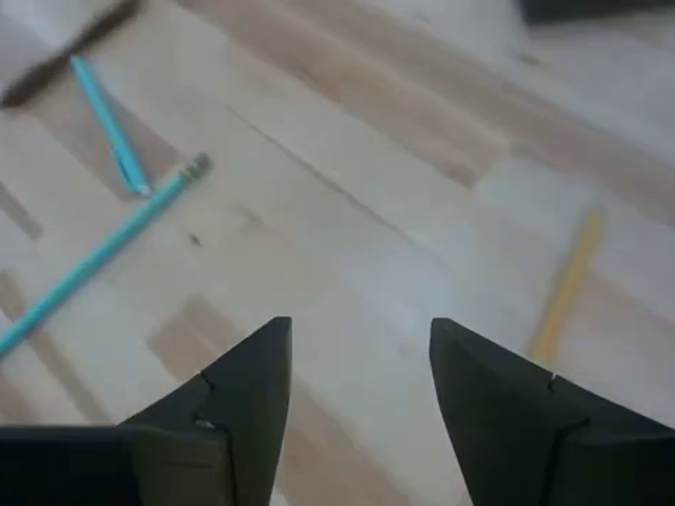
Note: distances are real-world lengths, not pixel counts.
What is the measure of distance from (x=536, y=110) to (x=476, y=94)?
1.43 inches

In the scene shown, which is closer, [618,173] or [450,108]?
[618,173]

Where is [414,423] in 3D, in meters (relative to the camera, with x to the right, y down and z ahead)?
(0.035, 0.078, 0.208)

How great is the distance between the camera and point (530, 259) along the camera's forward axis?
0.776 ft

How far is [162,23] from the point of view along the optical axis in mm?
334

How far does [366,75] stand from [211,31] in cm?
12.2

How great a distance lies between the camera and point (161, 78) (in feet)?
1.018

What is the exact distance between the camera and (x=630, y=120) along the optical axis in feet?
0.878

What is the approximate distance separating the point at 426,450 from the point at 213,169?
0.194 m

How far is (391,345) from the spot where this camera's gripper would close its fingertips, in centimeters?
11.9

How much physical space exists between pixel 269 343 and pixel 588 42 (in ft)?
1.012

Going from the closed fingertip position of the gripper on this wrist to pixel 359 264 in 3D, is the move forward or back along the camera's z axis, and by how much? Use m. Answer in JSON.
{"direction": "forward", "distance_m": 0.133}

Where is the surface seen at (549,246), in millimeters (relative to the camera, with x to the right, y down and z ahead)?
(109, -3, 239)

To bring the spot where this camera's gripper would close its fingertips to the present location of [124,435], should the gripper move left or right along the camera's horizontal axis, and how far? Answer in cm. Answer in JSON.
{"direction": "left", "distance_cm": 2.3}

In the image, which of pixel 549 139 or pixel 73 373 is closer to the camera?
pixel 73 373

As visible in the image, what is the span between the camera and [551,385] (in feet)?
0.237

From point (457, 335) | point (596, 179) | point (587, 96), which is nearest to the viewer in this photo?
point (457, 335)

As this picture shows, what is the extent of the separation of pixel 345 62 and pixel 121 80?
0.513 ft

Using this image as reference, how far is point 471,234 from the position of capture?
0.245m

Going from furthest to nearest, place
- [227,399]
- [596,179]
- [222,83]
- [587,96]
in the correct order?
[222,83] > [587,96] > [596,179] > [227,399]

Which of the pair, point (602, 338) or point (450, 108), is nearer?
point (602, 338)

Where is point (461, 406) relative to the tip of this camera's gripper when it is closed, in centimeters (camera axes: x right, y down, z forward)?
(1.8, 1.0, -2.1)

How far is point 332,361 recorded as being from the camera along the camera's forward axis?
22.2cm

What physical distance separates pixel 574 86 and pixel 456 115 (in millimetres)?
74

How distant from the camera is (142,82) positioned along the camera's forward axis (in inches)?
12.20

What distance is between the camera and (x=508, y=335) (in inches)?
8.73

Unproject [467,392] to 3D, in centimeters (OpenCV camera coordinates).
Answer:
(2.4, 2.6, 8.6)
